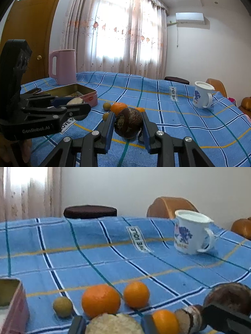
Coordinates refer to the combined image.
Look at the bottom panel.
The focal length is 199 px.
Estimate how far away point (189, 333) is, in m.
0.20
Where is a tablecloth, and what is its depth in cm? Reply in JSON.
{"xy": [86, 257], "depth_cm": 40.7}
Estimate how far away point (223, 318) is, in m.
0.12
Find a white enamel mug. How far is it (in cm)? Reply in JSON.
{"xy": [192, 236], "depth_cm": 45.6}
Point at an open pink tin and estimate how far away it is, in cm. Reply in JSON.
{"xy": [18, 309], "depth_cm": 18.8}
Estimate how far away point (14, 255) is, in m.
0.38
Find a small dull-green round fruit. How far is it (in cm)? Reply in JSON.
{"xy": [62, 307], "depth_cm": 23.1}
